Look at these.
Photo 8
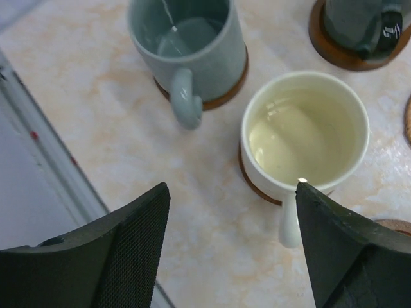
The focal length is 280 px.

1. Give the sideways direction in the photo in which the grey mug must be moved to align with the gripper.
Right.
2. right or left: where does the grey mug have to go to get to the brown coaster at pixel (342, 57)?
Right.
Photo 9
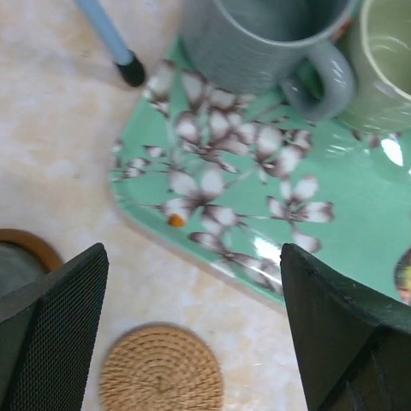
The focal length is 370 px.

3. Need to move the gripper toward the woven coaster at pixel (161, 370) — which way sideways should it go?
Left.
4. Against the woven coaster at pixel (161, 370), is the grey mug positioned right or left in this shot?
Right.
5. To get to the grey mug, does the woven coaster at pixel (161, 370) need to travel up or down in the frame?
Up.
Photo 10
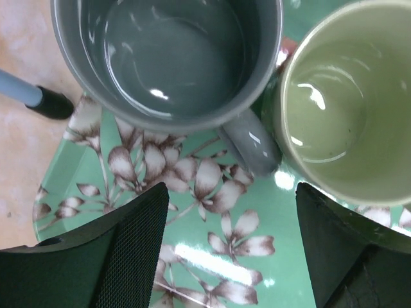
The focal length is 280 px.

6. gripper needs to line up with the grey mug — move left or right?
Left.
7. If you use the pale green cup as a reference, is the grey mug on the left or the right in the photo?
Left.
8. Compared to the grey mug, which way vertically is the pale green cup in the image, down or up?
Down.
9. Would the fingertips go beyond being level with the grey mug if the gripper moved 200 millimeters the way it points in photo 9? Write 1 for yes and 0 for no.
1
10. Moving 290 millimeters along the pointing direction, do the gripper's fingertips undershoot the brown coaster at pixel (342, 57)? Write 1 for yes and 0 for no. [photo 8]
0
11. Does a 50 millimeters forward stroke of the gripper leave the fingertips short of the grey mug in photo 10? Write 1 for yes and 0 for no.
1
